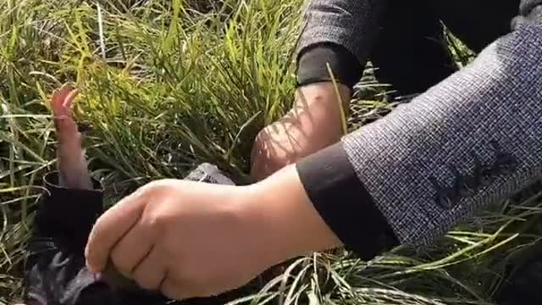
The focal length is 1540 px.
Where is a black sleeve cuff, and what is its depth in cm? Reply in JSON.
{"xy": [345, 202], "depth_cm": 121.4}
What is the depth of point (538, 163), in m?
1.230
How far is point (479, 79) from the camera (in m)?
1.229
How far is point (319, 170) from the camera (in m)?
1.219
